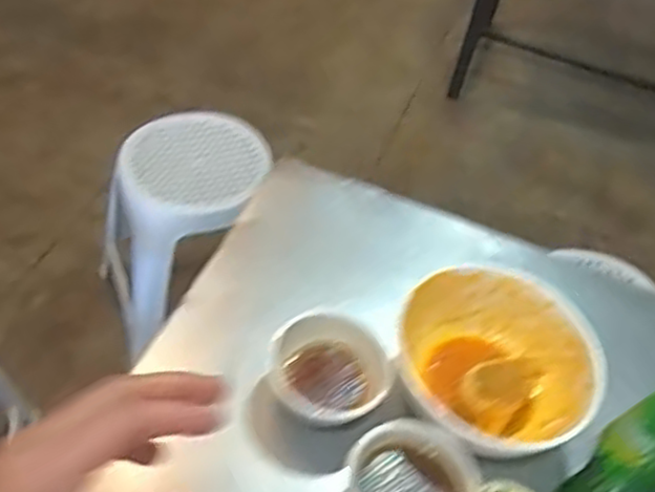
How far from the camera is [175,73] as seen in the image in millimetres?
2238

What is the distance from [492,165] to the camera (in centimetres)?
212.0

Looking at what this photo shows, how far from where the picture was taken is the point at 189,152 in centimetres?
136.3

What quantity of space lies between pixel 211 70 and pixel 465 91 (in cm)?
80.3

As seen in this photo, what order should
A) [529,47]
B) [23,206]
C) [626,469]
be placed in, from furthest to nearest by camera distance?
[529,47] > [23,206] > [626,469]

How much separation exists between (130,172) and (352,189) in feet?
1.976

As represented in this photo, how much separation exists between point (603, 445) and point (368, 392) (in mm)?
186

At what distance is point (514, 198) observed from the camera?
201.5 cm

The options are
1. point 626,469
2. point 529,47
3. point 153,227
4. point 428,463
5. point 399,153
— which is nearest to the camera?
point 626,469

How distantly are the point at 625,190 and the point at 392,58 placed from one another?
34.01 inches

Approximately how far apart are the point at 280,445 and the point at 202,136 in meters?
0.860

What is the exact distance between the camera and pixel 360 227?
83.4 cm

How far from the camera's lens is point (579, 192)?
2.016 meters

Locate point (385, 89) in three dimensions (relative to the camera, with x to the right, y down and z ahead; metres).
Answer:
(0.185, -0.499, 2.337)

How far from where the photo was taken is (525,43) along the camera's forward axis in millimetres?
2656

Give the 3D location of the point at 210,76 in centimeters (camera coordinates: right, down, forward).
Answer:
(-36.0, -52.3, 225.1)

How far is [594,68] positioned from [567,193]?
2.455 ft

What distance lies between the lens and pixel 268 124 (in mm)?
2218

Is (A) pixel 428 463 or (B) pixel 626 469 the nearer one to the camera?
(B) pixel 626 469

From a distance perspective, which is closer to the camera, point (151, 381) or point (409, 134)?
point (151, 381)

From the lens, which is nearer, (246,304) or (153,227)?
(246,304)

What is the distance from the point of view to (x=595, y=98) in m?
2.376

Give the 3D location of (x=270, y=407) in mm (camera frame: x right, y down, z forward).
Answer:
(-50, 140, 661)
